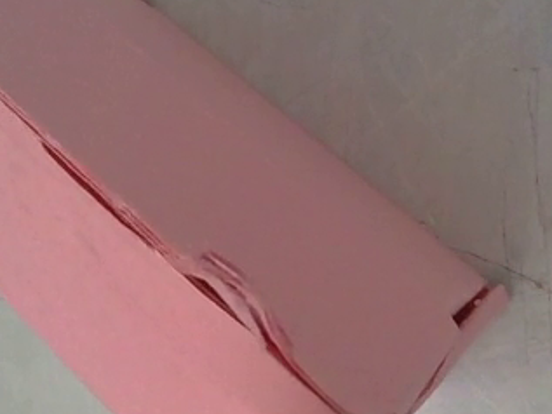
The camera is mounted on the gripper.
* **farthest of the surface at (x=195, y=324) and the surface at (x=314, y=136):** The surface at (x=314, y=136).
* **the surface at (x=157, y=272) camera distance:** 112 millimeters.
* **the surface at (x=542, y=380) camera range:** 190 millimeters.
